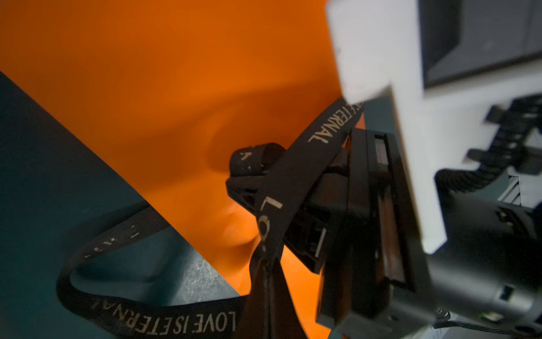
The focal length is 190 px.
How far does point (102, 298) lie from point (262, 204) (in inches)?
5.80

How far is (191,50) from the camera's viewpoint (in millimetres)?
128

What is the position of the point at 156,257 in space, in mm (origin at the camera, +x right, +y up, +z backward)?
(-99, -78, -169)

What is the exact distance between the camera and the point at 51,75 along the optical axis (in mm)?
109

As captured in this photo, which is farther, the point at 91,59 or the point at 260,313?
the point at 91,59

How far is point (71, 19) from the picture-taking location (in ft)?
0.34

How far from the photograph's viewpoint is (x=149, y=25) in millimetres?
116

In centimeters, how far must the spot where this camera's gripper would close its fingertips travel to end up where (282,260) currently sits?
10.4

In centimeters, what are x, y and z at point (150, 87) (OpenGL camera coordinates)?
(-7.8, 4.7, -12.7)

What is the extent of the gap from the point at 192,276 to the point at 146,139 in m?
0.13

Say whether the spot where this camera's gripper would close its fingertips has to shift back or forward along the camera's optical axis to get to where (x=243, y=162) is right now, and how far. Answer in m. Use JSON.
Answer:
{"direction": "forward", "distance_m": 0.036}

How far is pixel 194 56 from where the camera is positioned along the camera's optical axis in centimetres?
13.0

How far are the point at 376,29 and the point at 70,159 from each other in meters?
0.20

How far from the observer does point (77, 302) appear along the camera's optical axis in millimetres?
136

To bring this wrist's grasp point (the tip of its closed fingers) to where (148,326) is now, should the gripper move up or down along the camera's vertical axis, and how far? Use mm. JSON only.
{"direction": "down", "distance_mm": 54}

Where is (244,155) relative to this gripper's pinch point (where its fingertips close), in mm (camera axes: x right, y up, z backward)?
(-16, 56, -37)

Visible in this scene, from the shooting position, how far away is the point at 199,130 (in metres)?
0.15

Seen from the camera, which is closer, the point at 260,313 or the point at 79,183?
the point at 260,313

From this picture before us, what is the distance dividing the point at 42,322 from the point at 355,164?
24.4 centimetres

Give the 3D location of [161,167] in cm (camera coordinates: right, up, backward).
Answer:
(-8.1, -0.3, -14.5)

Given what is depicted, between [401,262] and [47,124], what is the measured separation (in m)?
0.23

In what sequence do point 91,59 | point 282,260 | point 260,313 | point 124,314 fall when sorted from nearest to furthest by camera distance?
point 260,313
point 91,59
point 124,314
point 282,260

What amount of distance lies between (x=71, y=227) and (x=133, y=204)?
0.04m

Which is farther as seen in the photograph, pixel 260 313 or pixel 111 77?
pixel 111 77

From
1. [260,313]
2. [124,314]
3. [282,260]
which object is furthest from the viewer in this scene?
[282,260]

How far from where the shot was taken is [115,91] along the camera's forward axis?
0.12 metres

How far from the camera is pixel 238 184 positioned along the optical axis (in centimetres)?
12.4
